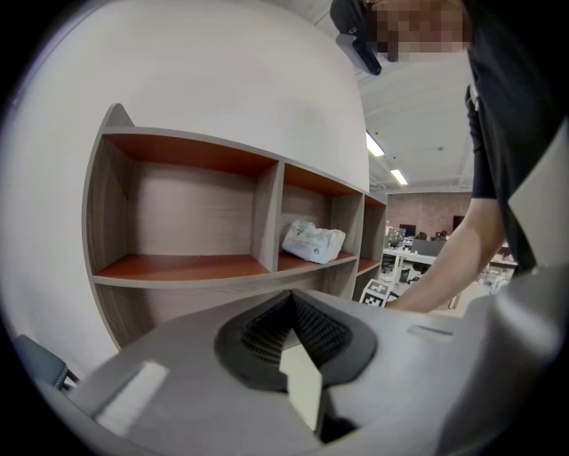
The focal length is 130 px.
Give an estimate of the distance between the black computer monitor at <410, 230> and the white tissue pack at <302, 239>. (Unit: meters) ~5.090 m.
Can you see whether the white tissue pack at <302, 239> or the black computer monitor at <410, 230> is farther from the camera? The black computer monitor.
